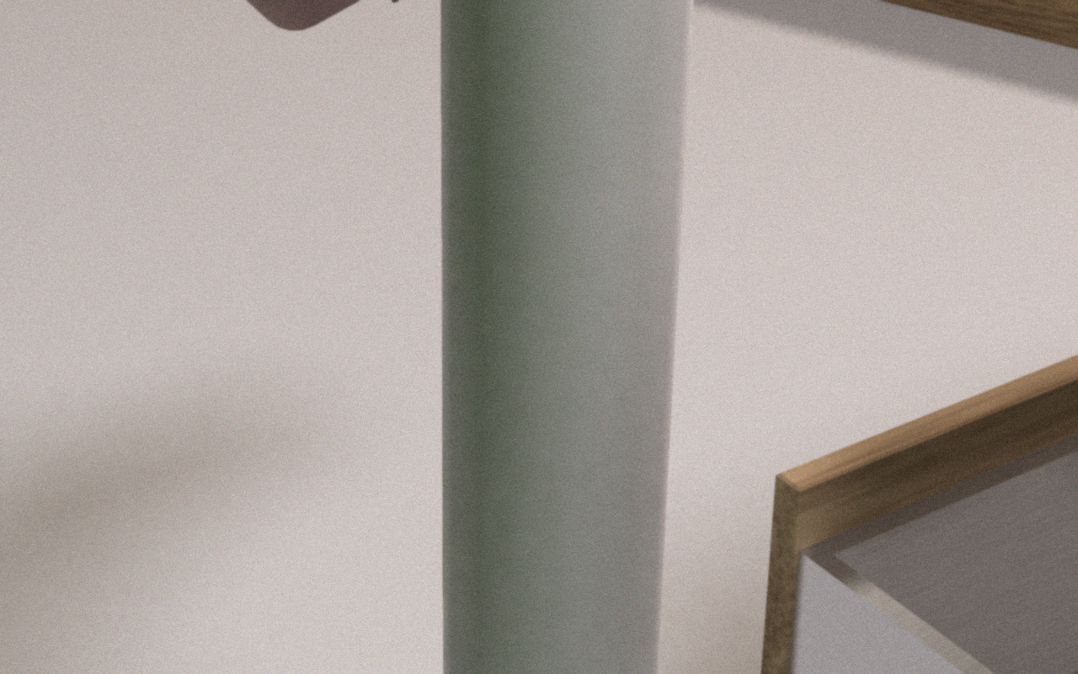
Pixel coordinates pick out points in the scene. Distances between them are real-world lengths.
direct distance point (495, 644)–point (677, 510) ... 487 millimeters
range to point (349, 101) ... 1437 millimeters
point (677, 510) camera range ... 1092 millimeters
line length point (349, 101) to point (899, 318) ... 366 millimeters
direct distance point (851, 107)–point (1011, 446) ... 572 millimeters
relative depth point (851, 107) wrt point (1011, 446) ... 547 millimeters
point (761, 543) camera range ... 1072 millimeters
deeper of point (495, 644) and point (899, 318) ... point (899, 318)
